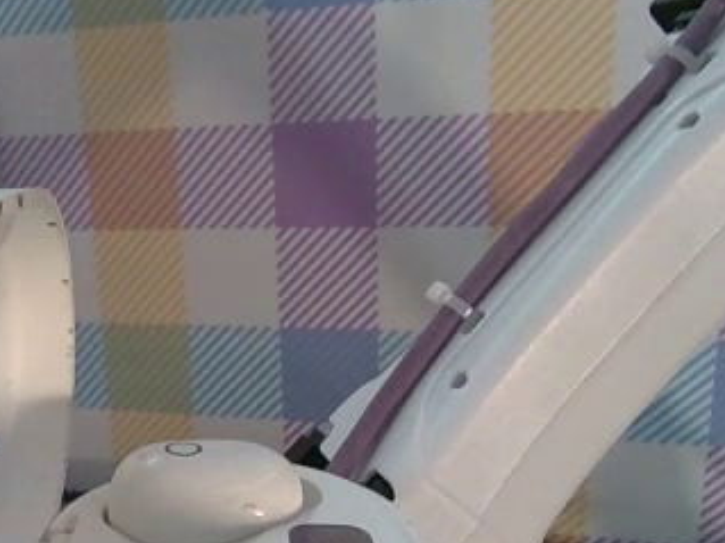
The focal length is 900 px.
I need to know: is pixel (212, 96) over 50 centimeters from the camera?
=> yes
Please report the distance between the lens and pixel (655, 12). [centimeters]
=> 31.7 centimeters
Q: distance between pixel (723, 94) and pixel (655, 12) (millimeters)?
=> 70 millimeters
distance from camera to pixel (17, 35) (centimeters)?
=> 79.0 centimeters
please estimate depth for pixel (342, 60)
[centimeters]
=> 74.8 centimeters
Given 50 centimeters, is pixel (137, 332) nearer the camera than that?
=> no
